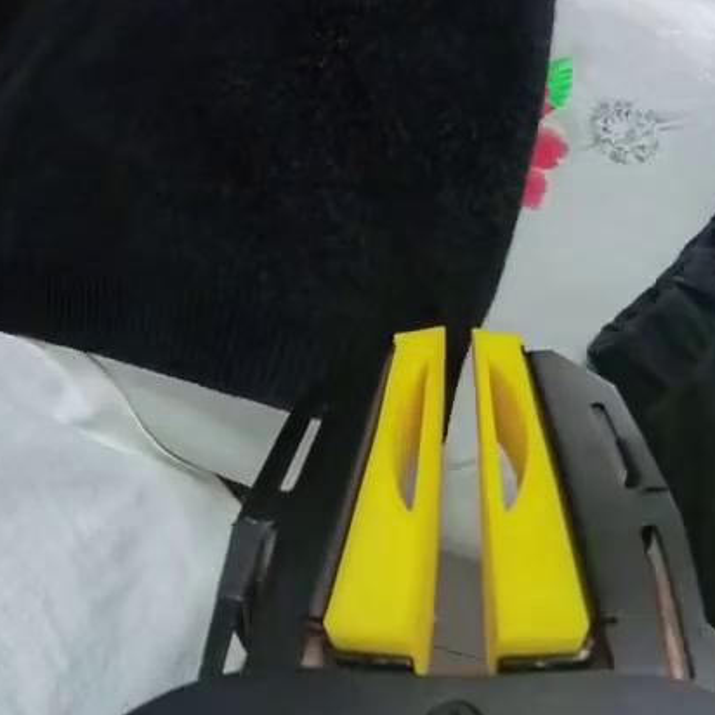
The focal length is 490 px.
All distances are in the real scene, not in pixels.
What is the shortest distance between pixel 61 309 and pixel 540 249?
1.016 feet

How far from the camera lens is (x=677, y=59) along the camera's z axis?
0.22m

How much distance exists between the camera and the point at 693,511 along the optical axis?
7.98 inches

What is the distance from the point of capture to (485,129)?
0.24m

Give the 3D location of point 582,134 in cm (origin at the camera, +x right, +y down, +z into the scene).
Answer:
(12.1, -12.4, 23.4)

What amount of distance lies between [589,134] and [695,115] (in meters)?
0.07

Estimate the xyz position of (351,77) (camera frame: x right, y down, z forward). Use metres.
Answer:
(-0.007, -0.157, 0.251)

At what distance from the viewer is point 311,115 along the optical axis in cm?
25.8

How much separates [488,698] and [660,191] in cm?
26.6

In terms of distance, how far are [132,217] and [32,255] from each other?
0.10 m

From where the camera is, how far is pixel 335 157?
10.12 inches

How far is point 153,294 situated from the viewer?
11.42 inches

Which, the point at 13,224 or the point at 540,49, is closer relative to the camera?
the point at 540,49

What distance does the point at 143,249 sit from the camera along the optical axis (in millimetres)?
289

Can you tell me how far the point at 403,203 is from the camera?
0.25m

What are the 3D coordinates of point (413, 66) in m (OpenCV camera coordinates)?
(0.027, -0.161, 0.242)

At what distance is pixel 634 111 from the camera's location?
225 mm

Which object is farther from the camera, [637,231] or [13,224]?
[13,224]

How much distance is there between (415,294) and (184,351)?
0.14 metres

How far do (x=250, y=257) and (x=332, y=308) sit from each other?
5.7 cm
